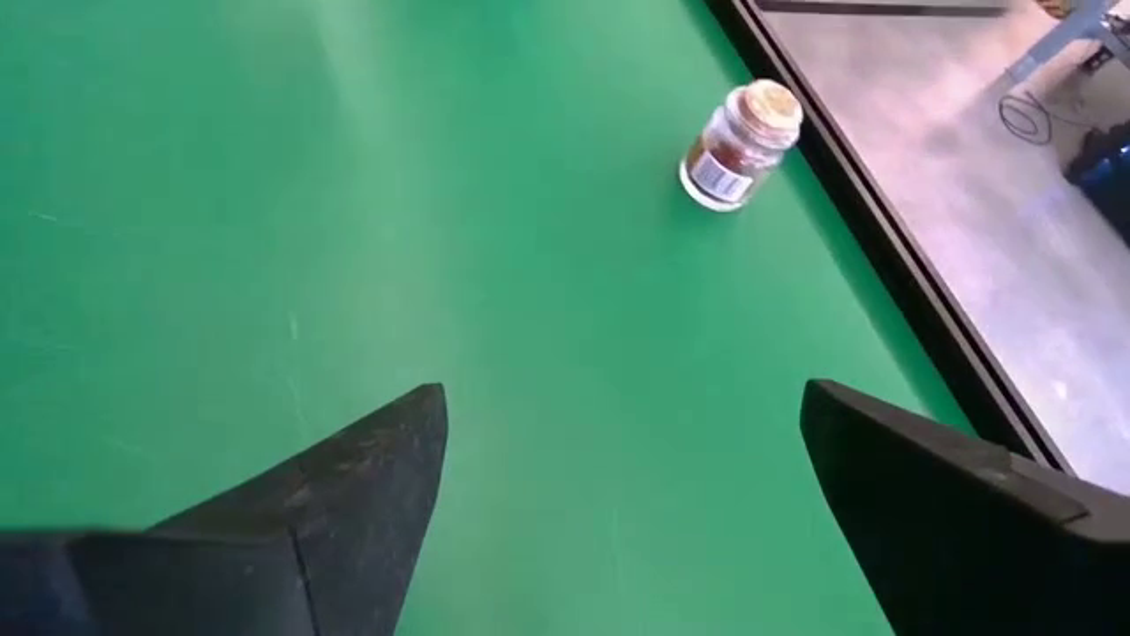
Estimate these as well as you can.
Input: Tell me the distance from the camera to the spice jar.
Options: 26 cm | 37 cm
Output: 26 cm
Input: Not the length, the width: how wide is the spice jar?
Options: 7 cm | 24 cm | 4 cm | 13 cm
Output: 4 cm
